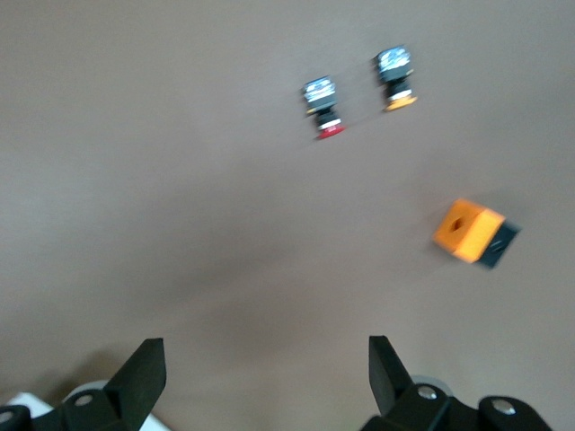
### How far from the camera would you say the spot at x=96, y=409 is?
9.9 centimeters

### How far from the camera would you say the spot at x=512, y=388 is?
63.9 centimeters

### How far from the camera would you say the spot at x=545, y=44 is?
48.8 centimeters

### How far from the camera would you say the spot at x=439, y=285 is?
57.9 centimeters

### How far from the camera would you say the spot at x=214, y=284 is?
56.2 centimeters

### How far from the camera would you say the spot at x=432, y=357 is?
61.6 centimeters

